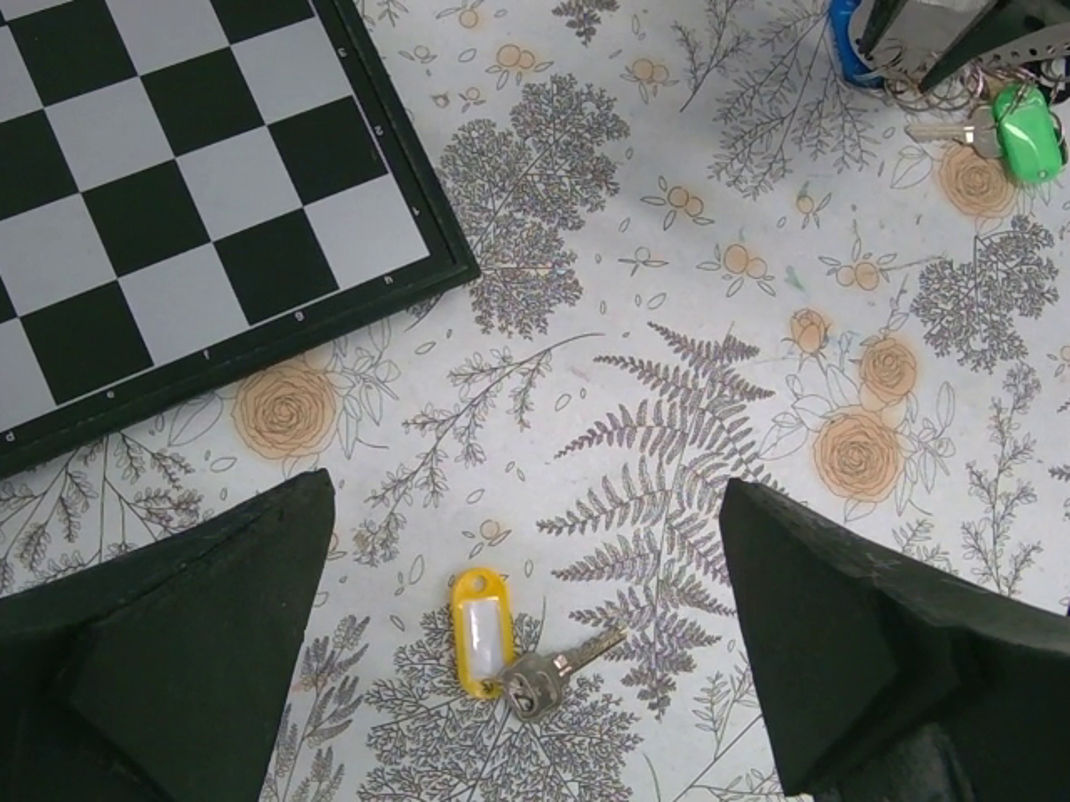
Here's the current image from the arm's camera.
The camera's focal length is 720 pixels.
### After a quarter turn clockwise of the image, which of the green-tagged key located at (1034, 157) or the yellow-tagged key located at (484, 634) lies closer to the right edge? Answer in JSON.
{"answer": "the green-tagged key"}

### From the camera's viewpoint, should the green-tagged key located at (1034, 157) be moved left or right to close the sideways gap to the yellow-tagged key located at (484, 634)? Answer in JSON.
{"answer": "left"}

### After img = np.fliplr(img), which side of the green-tagged key located at (1034, 157) is the yellow-tagged key located at (484, 634) on, right or left? Answer in JSON.
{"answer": "right"}

### If the photo is revealed on screen with a downward wipe, which of the yellow-tagged key located at (484, 634) or the green-tagged key located at (1034, 157) shows up first? Answer in JSON.
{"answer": "the green-tagged key"}

